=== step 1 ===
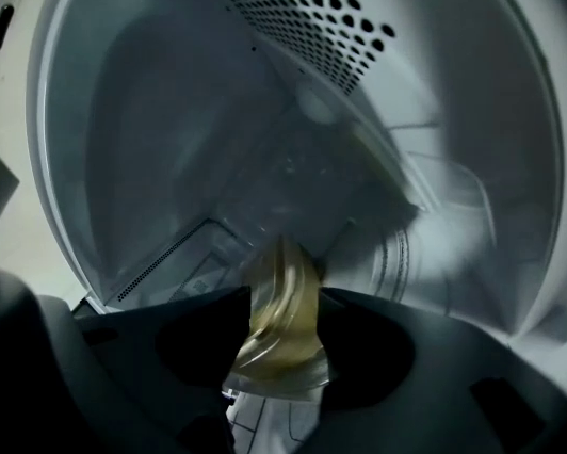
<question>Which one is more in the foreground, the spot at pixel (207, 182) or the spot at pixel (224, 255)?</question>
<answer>The spot at pixel (207, 182), by the look of it.</answer>
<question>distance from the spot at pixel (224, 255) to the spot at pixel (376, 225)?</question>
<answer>That's roughly 29.5 centimetres.</answer>
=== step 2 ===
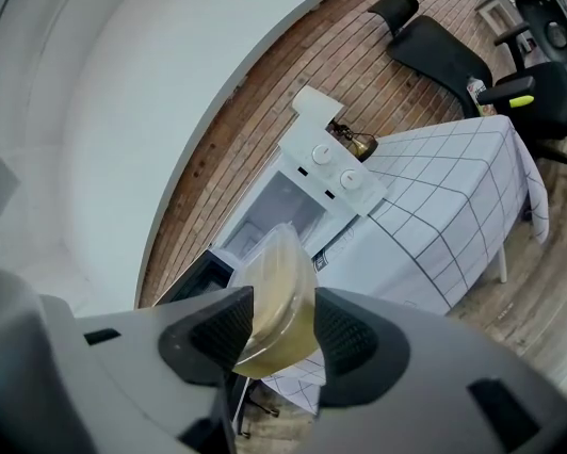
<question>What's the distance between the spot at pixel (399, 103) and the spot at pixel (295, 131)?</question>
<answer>Approximately 77.0 centimetres.</answer>
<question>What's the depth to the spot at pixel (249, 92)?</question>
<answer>It's 63.7 centimetres away.</answer>
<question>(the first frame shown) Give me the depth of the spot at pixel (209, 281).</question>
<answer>28.1 centimetres from the camera.</answer>
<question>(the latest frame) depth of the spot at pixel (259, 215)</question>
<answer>Maybe 67.8 centimetres.</answer>
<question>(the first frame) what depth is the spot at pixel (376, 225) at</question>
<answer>I'd estimate 15.5 centimetres.</answer>
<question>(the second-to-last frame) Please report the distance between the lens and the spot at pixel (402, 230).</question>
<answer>Maybe 12.4 centimetres.</answer>
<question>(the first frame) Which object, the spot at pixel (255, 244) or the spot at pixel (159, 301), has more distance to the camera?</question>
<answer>The spot at pixel (255, 244) is the farther one.</answer>
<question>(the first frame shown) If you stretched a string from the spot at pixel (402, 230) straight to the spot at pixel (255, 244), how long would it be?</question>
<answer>It comes to 29.3 centimetres.</answer>
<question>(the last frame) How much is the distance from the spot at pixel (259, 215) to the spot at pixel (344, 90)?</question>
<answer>Close to 73.3 centimetres.</answer>
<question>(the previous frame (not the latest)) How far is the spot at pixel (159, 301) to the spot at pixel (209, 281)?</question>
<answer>roughly 9.8 centimetres</answer>
